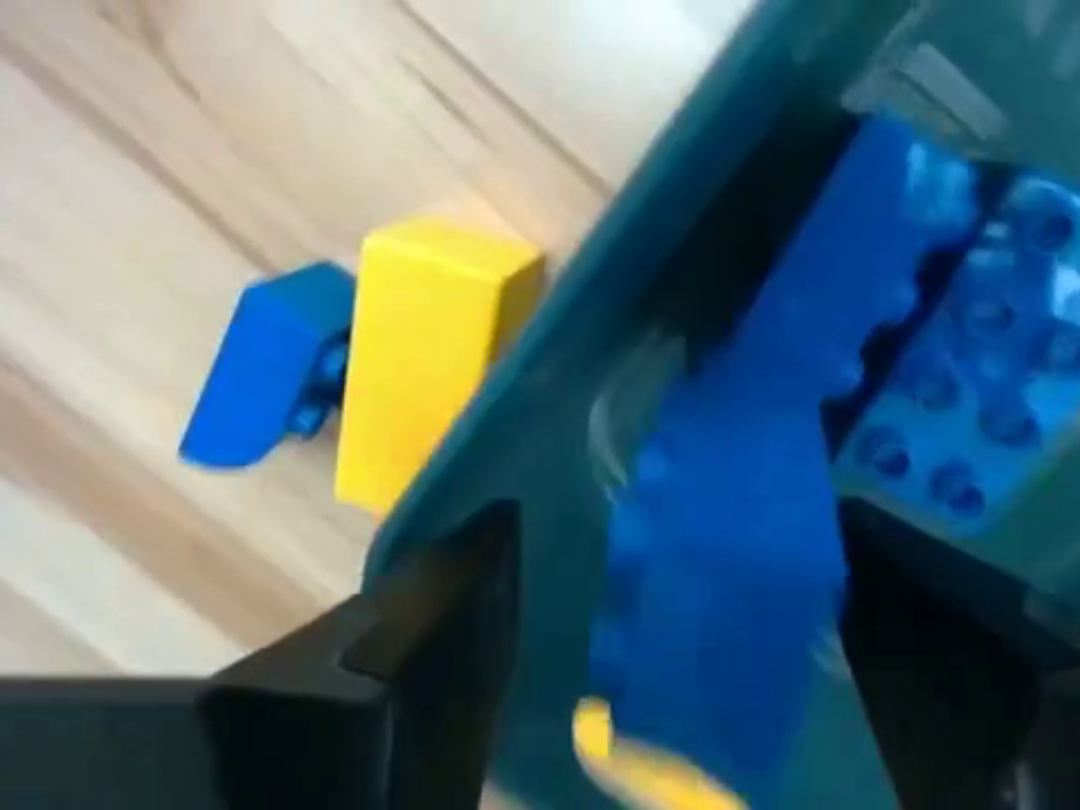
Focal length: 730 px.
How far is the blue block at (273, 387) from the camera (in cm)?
16.7
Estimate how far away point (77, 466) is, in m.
0.215
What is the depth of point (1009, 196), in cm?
12.1
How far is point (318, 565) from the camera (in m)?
0.212
